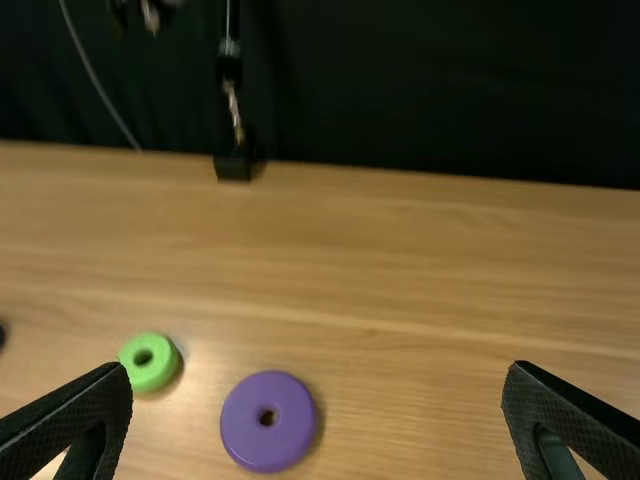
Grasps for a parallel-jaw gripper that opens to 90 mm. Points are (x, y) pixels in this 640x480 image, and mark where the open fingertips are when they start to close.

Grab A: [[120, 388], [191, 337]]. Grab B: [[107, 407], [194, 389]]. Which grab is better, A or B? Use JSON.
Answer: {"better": "A", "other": "slips"}

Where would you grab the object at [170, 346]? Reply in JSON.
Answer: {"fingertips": [[126, 386], [184, 338]]}

